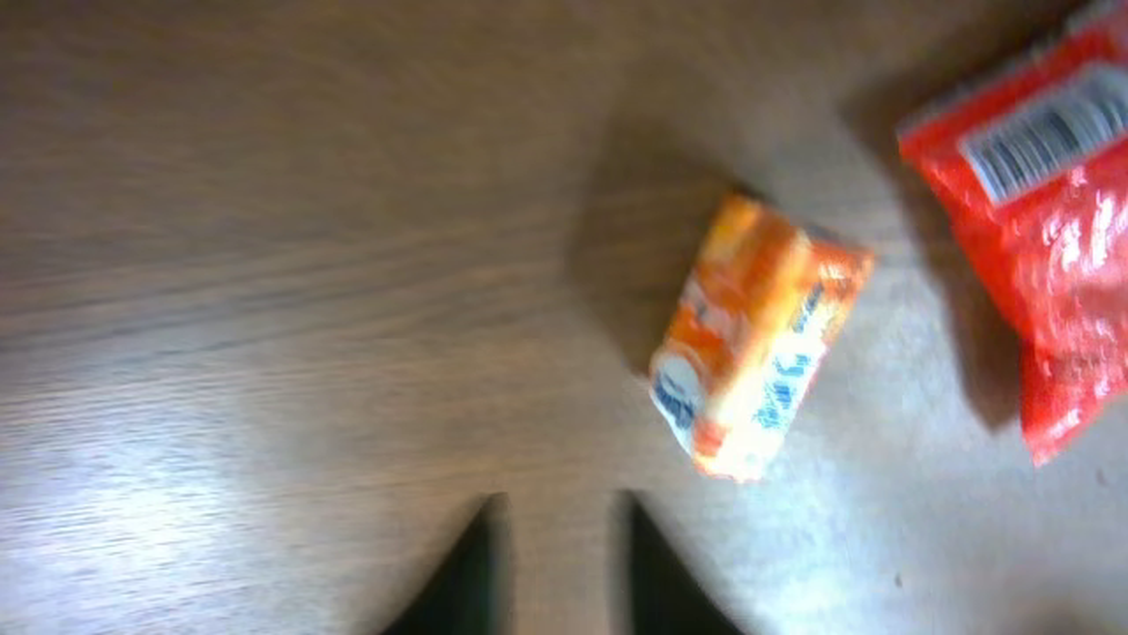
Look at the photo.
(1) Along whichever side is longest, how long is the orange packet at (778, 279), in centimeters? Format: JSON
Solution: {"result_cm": 7.0}
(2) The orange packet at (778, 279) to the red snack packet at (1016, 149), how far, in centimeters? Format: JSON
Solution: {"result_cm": 8.9}
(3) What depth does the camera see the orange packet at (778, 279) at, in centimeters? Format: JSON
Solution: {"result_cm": 14.6}
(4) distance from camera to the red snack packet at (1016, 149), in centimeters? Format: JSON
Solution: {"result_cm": 16.5}
